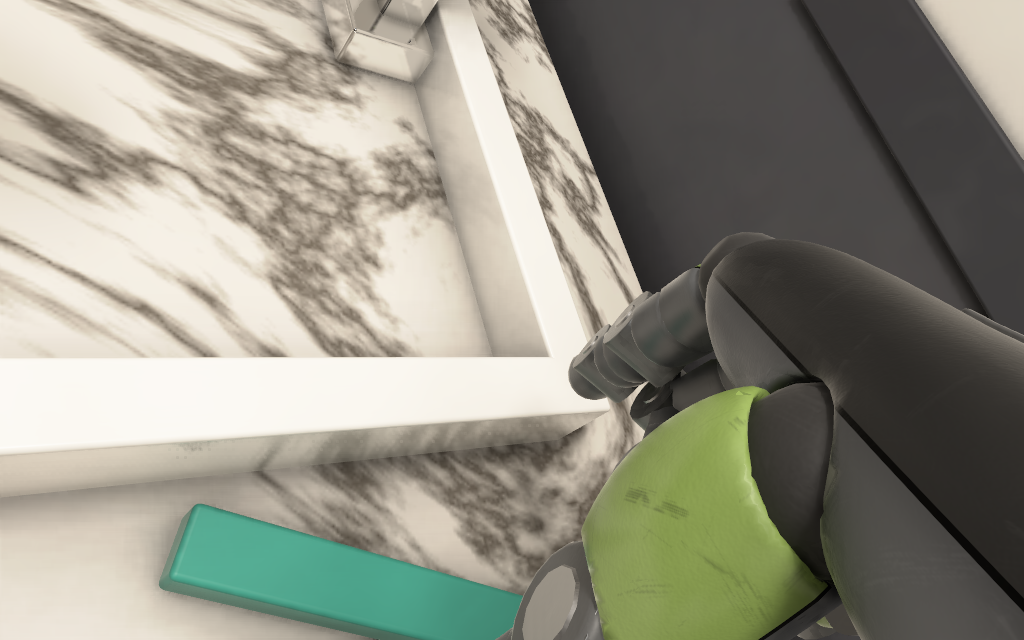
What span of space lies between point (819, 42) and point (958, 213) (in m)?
0.118

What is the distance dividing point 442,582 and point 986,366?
19.5 centimetres

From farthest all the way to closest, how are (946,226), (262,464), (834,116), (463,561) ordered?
(834,116) > (946,226) > (463,561) > (262,464)

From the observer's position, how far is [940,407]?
70 millimetres

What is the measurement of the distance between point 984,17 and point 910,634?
339 mm

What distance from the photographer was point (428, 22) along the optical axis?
36.7 cm

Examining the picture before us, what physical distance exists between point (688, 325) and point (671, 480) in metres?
0.063

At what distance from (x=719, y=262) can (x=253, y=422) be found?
0.136m

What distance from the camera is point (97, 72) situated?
26.7cm

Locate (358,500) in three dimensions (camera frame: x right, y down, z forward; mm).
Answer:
(-53, 63, 247)

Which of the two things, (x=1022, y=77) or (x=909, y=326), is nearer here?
(x=909, y=326)

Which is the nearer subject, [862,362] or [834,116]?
[862,362]

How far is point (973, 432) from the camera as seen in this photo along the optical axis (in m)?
0.066

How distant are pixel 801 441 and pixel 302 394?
0.164m

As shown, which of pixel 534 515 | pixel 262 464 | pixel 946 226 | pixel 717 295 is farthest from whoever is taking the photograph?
pixel 946 226

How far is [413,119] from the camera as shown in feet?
1.190

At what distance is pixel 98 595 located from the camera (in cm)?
19.0

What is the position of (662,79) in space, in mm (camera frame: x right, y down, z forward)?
(94, -150, 444)

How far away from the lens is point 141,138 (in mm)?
264

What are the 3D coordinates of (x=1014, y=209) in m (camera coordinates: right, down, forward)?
(0.208, -0.046, 0.294)

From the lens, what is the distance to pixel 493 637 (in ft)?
0.773

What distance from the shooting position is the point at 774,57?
38.6 cm

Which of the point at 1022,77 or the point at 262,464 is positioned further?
the point at 1022,77
